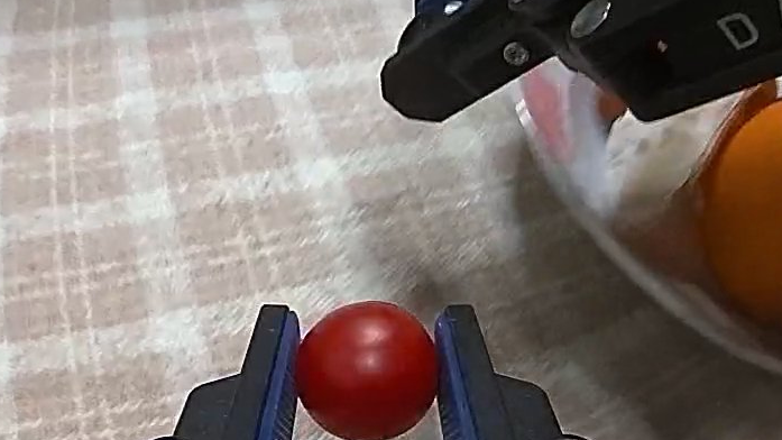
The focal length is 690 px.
If the gripper picked up the white plate at x=558, y=108, would it bring it closer to the camera or farther from the camera to place it at the small red tomato at x=365, y=372?
Closer.
To get the small red tomato at x=365, y=372 over to the white plate at x=558, y=108, would it have to go right or left in the image?
Right.
Is the small red tomato at x=365, y=372 narrow enough for a 4 centimeters grip? Yes or no?
Yes.
On the screen, to get to the white plate at x=558, y=108, which vertical direction does the small red tomato at x=365, y=372 need to take?
Up.
